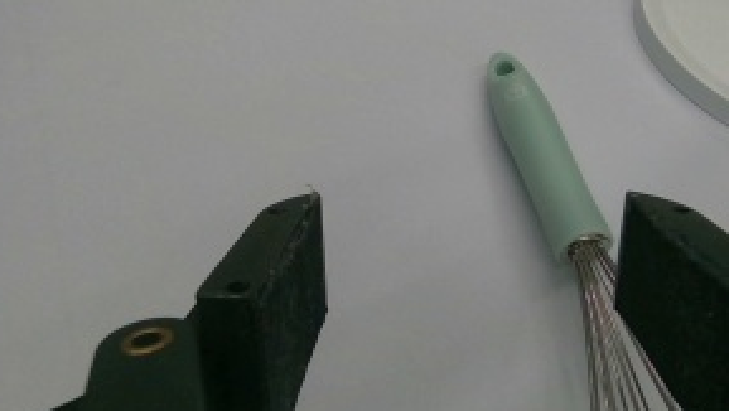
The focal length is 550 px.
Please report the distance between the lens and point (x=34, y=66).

31.2 centimetres

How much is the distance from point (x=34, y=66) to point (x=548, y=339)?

29.8 centimetres

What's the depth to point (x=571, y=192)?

20.0 centimetres

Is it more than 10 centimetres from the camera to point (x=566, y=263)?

yes

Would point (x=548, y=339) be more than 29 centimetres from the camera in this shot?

no

